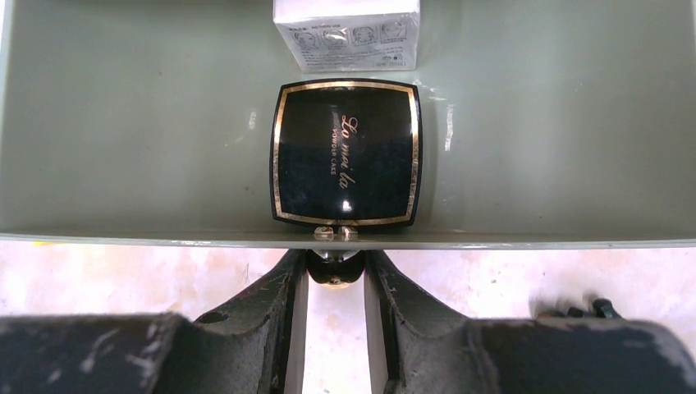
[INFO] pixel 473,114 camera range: 19.1 centimeters
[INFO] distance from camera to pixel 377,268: 11.2 centimeters
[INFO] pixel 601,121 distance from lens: 18.3 centimeters
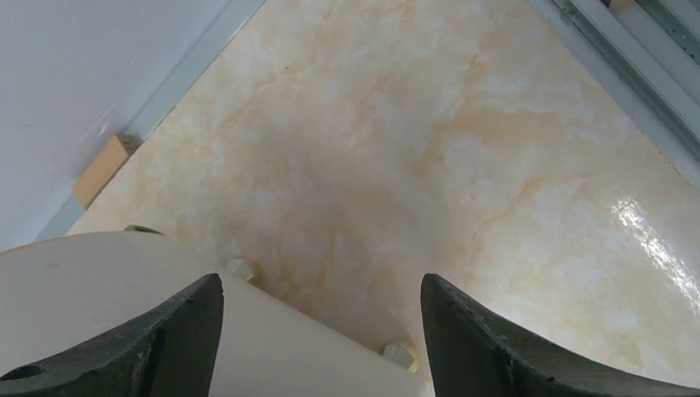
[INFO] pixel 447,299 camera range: 12.0 centimeters
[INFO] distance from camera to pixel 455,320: 11.1 centimeters
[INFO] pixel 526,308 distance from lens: 26.4 centimeters
